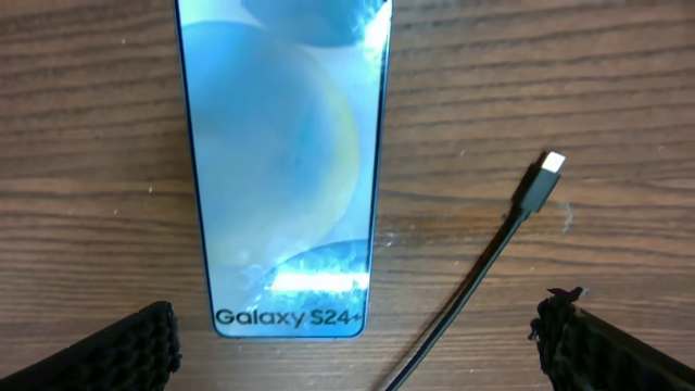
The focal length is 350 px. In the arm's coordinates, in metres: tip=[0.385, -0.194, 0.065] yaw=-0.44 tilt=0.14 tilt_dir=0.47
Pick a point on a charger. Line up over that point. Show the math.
Charger: pixel (540, 187)
Spot straight below the gripper: (334, 225)
Offset right in the picture ≈ 0.092 m
Offset up in the picture ≈ 0.016 m
Picture right, in the arm's axes = (cos(yaw), sin(yaw)) = (cos(-0.44), sin(-0.44)) = (0.905, -0.426)
Picture up, in the arm's axes = (-sin(yaw), cos(yaw)) = (0.426, 0.905)
Move = offset right × picture right + offset up × picture up = 0.092 × (0.905, -0.426) + 0.016 × (0.426, 0.905) = (0.090, -0.025) m
New position = tip + move = (0.385, -0.194) + (0.090, -0.025) = (0.475, -0.219) m
Length of the move = √(0.090² + (-0.025)²) = 0.093 m
Lined up before moving (within 0.02 m)? 0.093 ≥ 0.02, so no
